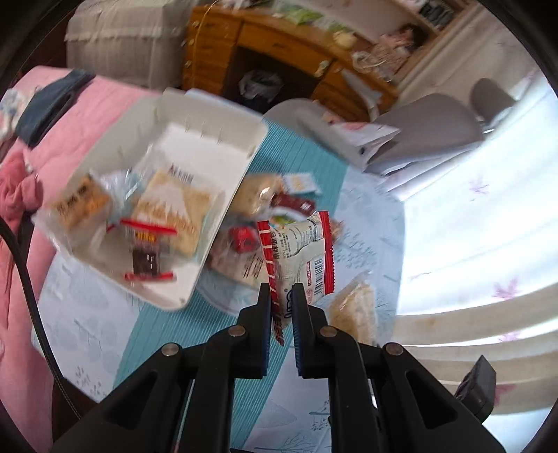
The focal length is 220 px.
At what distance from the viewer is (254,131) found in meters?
0.34

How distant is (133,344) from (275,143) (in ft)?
1.52

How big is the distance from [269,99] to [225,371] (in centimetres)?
156.0

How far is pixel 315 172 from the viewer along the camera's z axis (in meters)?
0.45

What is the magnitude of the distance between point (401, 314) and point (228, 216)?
0.41 metres

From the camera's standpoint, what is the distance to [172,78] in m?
1.05

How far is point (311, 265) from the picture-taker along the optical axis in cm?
13.0

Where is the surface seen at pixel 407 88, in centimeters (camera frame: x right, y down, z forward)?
(63.0, -71.6, 71.3)

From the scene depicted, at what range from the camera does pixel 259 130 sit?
335 mm

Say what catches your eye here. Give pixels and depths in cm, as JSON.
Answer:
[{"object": "white plastic tray", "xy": [223, 146], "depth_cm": 38.6}, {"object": "red-edged white snack packet", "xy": [300, 251], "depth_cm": 12.4}]

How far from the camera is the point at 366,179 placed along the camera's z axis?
19.65 inches

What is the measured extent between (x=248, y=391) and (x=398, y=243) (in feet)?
1.49

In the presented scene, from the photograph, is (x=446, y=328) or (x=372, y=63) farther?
(x=372, y=63)

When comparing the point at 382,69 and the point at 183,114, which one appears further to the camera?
the point at 382,69

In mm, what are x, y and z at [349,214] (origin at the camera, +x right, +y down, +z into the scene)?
(154, -47, 441)

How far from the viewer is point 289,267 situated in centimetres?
12.0

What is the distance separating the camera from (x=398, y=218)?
1.640ft

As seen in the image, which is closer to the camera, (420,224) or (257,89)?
(420,224)
